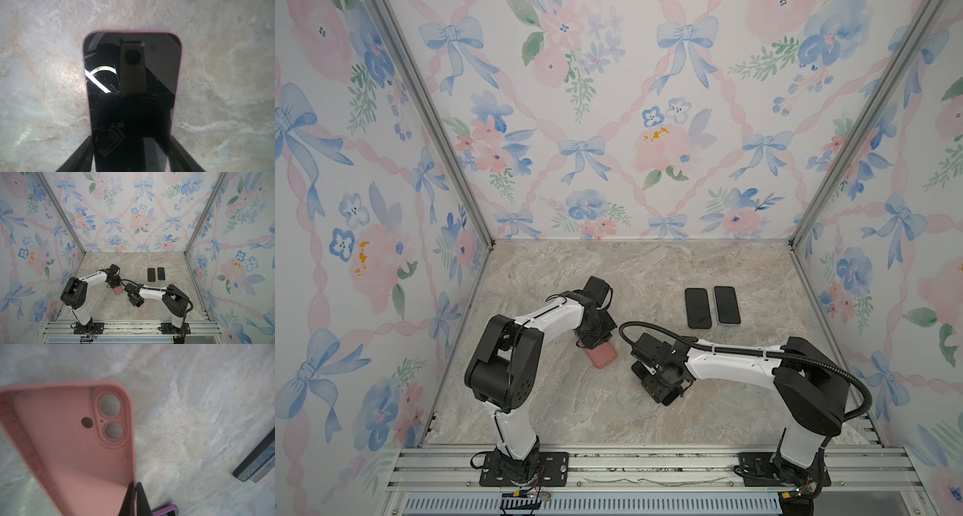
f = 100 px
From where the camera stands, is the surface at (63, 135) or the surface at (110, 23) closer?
the surface at (110, 23)
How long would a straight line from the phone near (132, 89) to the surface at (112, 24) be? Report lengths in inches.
1.9 in
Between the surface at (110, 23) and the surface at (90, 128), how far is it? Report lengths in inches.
3.5 in
